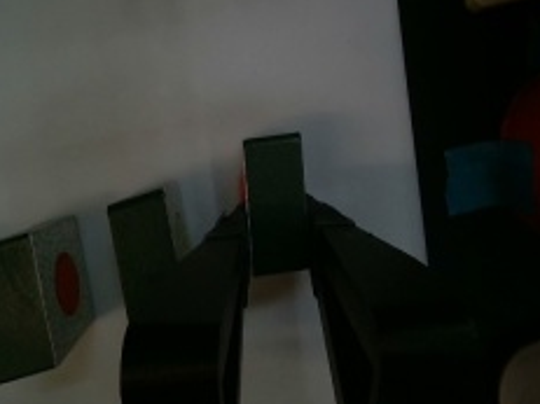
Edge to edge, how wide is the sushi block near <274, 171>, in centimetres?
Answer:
2.0 cm.
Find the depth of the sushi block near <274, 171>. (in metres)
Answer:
0.122 m.
